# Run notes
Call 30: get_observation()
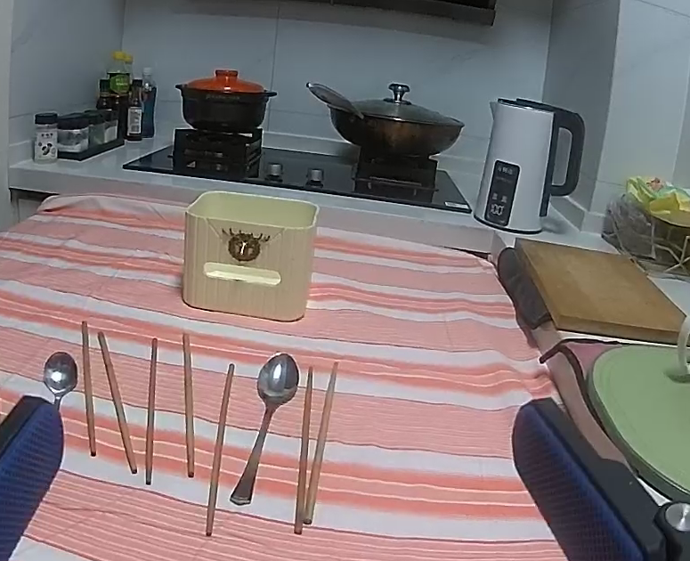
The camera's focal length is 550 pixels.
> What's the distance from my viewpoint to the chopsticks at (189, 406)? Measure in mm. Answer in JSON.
{"value_mm": 494}
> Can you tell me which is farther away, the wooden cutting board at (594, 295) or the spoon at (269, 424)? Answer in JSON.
{"value": "wooden cutting board"}
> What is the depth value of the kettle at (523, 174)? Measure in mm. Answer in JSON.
{"value_mm": 968}
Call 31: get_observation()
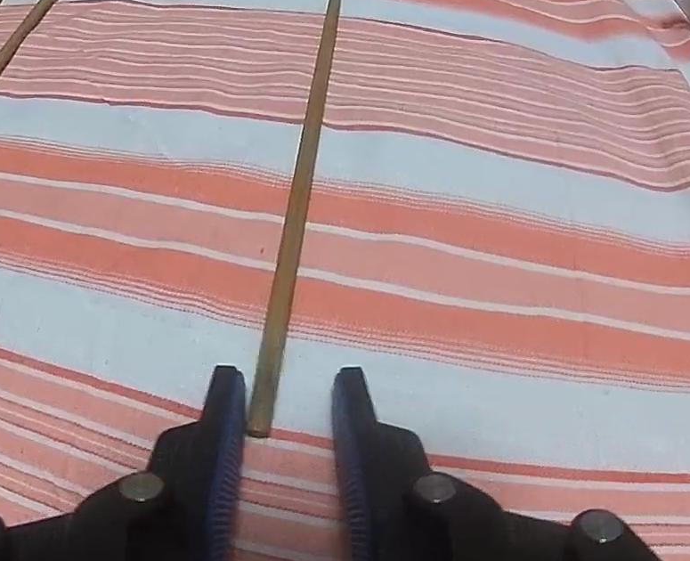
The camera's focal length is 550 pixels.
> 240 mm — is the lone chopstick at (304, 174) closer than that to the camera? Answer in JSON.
{"value": true}
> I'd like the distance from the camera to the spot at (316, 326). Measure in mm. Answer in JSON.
{"value_mm": 141}
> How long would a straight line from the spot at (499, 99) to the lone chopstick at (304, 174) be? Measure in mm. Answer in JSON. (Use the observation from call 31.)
{"value_mm": 89}
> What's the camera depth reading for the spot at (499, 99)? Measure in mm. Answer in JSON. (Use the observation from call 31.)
{"value_mm": 203}
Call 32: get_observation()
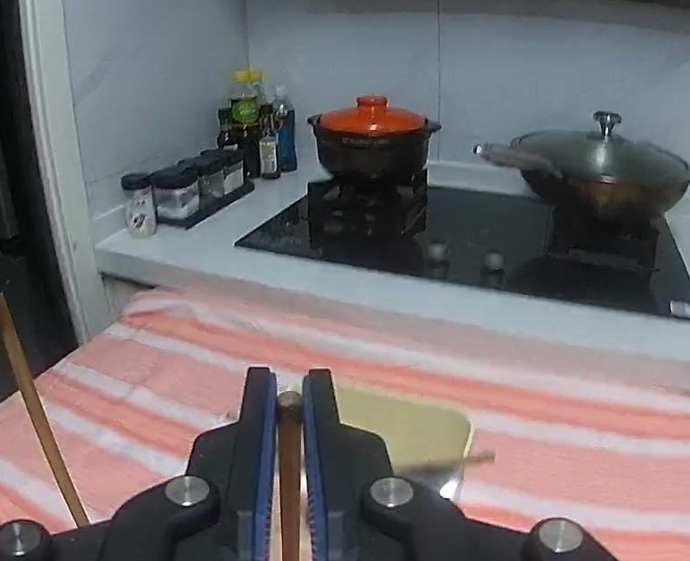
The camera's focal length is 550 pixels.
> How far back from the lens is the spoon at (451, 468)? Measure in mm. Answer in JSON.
{"value_mm": 384}
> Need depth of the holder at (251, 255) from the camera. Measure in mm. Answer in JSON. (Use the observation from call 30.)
{"value_mm": 658}
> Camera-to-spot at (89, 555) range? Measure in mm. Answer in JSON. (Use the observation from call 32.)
{"value_mm": 64}
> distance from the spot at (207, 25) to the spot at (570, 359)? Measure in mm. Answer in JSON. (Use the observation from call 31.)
{"value_mm": 202}
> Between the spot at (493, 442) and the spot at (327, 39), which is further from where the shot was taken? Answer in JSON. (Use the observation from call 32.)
{"value": "spot at (327, 39)"}
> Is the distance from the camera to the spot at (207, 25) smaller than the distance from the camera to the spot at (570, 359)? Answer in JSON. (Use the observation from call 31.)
{"value": false}
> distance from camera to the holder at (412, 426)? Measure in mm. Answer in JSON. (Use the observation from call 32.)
{"value_mm": 448}
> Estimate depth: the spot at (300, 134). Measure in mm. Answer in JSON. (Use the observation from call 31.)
{"value_mm": 184}
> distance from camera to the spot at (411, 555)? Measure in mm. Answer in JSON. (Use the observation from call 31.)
{"value_mm": 70}
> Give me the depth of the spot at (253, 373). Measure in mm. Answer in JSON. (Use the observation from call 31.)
{"value_mm": 132}
